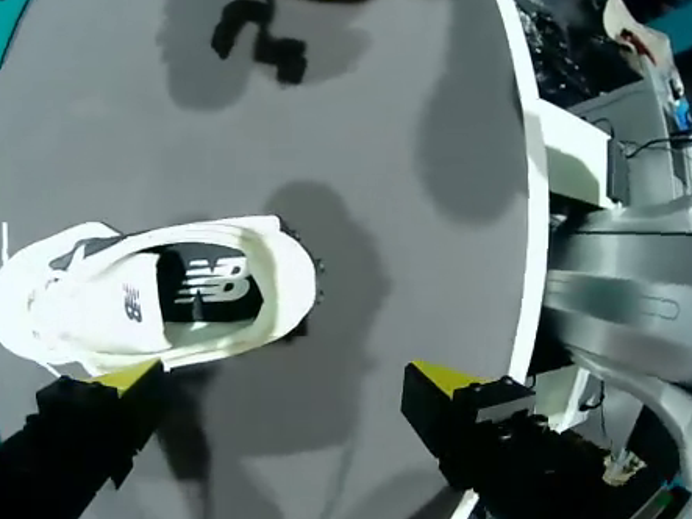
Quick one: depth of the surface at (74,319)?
0.148 m
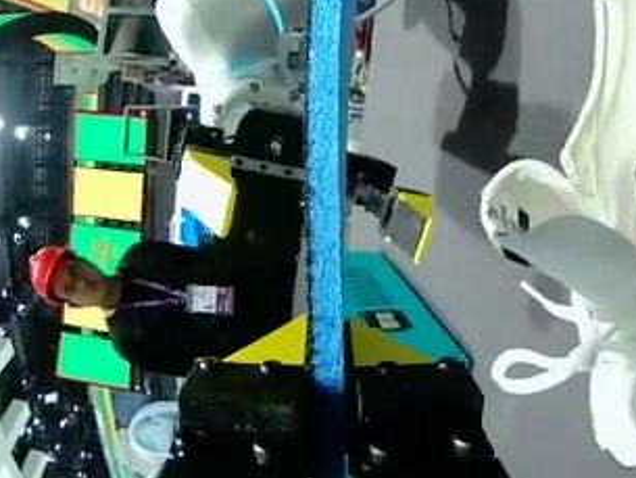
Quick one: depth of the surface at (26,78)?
5.384 m
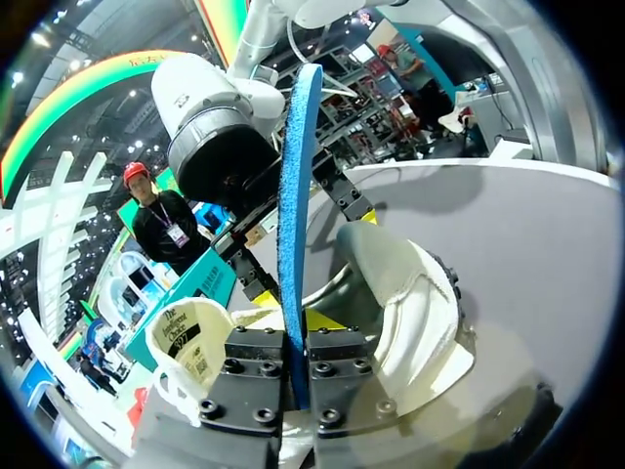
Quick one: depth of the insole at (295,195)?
0.074 m
